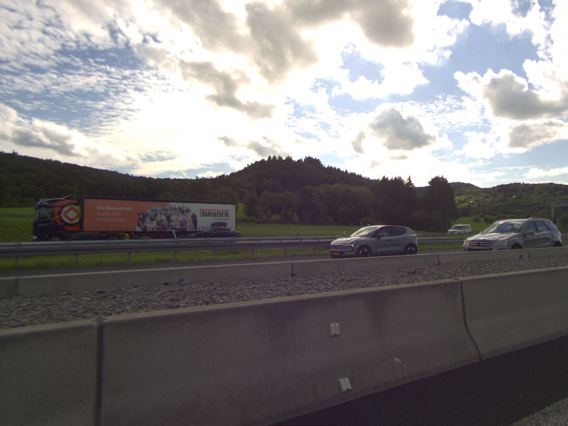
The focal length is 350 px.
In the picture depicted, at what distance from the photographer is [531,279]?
4.46 metres

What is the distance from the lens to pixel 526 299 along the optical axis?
14.2ft

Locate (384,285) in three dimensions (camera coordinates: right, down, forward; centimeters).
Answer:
(132, 92, 453)

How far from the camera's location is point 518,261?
281 inches

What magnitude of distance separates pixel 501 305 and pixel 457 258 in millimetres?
3606

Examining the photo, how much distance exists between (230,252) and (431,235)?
34.1 feet

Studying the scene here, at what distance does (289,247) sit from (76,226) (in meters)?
18.2

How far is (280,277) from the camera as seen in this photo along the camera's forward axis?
507 cm

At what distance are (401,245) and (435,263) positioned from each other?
8560 millimetres

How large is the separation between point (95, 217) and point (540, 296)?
3212cm

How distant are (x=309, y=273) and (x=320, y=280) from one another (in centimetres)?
73

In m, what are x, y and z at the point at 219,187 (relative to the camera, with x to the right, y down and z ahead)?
(-13.02, -4.94, 71.94)

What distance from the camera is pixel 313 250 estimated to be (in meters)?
20.4

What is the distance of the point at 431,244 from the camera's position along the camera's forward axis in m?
15.8

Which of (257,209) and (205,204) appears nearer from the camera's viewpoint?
(205,204)

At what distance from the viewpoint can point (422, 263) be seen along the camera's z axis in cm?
685

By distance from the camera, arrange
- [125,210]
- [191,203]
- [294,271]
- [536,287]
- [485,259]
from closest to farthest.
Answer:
[536,287], [294,271], [485,259], [125,210], [191,203]

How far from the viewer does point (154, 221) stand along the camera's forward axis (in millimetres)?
32641

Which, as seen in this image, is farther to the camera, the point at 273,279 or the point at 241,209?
the point at 241,209

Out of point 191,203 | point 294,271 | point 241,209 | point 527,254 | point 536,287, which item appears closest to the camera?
point 536,287

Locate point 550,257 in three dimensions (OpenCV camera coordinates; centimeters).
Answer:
(626, 101, 783)

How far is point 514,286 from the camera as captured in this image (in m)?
4.28

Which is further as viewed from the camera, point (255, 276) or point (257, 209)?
point (257, 209)
